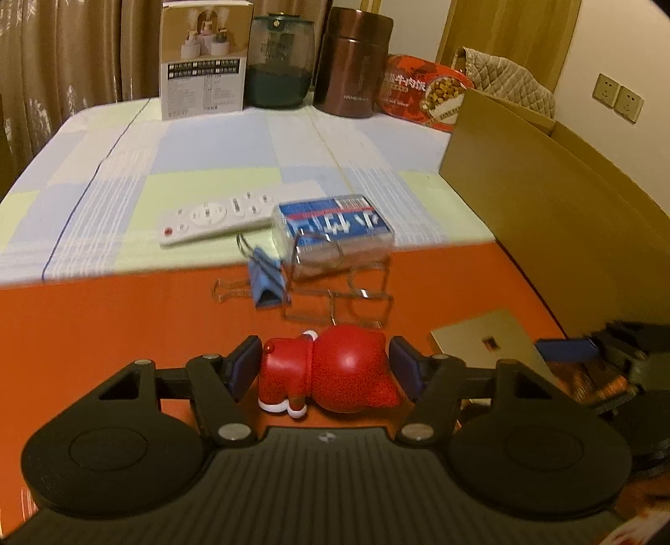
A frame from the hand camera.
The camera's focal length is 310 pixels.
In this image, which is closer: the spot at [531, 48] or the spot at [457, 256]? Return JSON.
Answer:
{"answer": "spot at [457, 256]"}
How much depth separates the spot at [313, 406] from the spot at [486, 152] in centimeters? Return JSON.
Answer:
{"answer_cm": 14.5}
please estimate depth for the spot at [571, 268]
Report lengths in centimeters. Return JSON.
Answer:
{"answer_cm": 21.4}
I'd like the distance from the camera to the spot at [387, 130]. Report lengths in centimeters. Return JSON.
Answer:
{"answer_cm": 47.7}
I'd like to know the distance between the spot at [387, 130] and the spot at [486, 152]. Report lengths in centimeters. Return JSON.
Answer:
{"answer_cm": 21.8}
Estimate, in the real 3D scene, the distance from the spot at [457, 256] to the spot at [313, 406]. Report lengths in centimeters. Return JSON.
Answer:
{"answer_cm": 19.7}
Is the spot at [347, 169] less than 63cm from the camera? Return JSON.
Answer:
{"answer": true}
